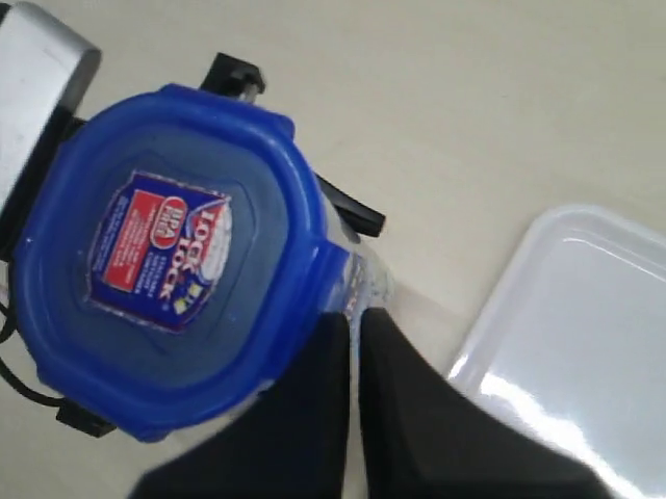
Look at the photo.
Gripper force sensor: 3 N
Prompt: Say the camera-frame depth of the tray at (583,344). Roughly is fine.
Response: 28 cm.

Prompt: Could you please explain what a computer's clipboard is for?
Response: It temporarily holds copied or cut data so that it can be pasted elsewhere.

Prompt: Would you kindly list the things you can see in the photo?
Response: A blue-lidded container, a white tray-like object, dark gripper fingers, and some black and silver parts.

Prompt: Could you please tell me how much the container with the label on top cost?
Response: Sorry, the photo can't show that.

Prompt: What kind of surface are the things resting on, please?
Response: A plain, pale, flat surface.

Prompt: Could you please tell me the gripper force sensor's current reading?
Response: It's 3 N.

